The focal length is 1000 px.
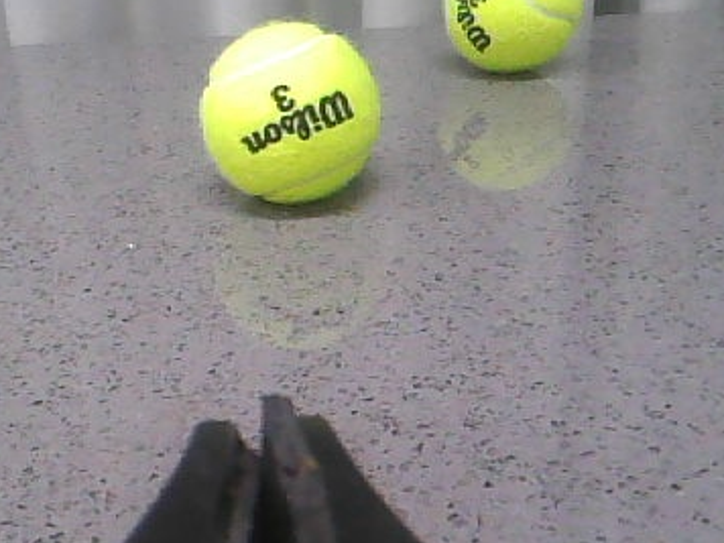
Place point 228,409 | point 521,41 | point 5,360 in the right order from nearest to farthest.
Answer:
point 228,409
point 5,360
point 521,41

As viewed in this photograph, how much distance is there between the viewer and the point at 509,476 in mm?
234

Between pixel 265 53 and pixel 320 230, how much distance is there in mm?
64

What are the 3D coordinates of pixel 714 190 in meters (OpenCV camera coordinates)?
(0.127, -0.030, 0.383)

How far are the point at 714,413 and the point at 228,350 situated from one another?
0.13m

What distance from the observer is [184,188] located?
390 millimetres

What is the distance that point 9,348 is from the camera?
0.28 metres

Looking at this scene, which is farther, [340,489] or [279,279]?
[279,279]

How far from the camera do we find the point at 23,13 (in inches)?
22.83

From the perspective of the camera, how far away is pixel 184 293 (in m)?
0.31

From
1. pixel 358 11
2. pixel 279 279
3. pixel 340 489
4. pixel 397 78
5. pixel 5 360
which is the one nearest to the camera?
pixel 340 489

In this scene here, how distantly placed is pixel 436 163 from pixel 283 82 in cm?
9.9

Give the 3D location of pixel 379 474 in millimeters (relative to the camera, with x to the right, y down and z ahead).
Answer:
(4, 47, 233)

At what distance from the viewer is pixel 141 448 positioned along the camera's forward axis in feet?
0.79

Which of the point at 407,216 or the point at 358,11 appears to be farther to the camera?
the point at 358,11

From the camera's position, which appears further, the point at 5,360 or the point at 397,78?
the point at 397,78

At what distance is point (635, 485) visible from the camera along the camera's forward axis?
23.1 cm

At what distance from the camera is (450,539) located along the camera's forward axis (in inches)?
8.44

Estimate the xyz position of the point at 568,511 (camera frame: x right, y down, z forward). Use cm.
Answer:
(4.4, 5.2, 22.3)

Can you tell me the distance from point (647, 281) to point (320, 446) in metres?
0.23

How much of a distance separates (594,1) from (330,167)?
345 millimetres

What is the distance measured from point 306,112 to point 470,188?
0.273ft

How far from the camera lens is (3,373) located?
0.27m
